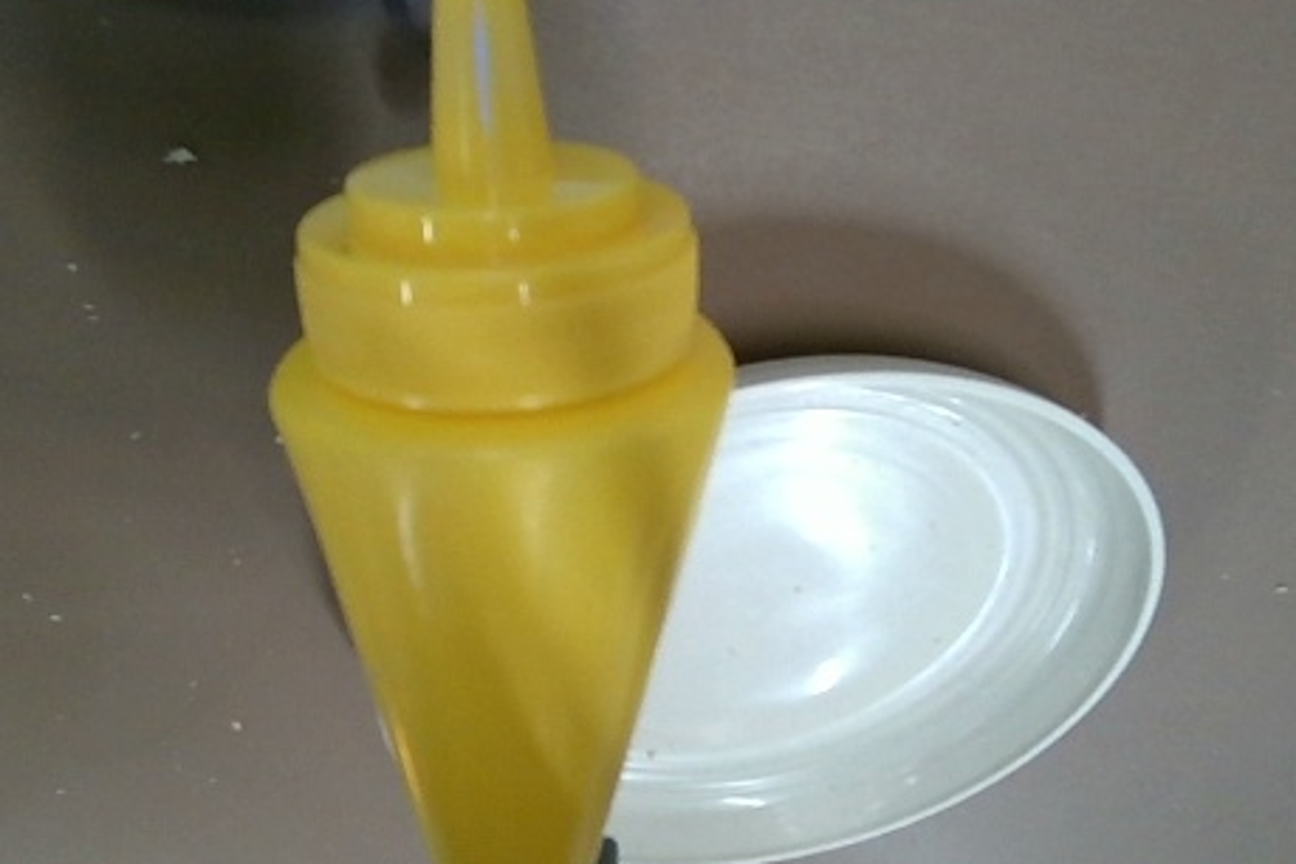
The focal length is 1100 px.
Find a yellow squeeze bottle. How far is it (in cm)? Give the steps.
Position in the image: (501, 399)
Endpoints: (289, 451), (682, 545)
Span in the image = sqrt((682 - 289)^2 + (545 - 451)^2) = 404 px
Real span: about 4.3 cm
Distance from the camera = focal length * real span / span in the image = 1100 * 4.3 / 404 = 11.7 cm
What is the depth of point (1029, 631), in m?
0.307
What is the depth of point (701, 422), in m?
0.133
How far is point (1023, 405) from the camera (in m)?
0.222
